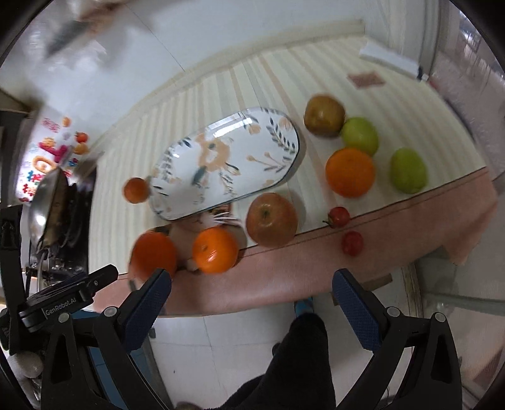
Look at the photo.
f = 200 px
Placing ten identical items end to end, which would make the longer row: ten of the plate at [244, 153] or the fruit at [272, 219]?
The plate

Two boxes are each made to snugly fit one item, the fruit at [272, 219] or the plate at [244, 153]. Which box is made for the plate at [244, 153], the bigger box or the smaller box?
The bigger box

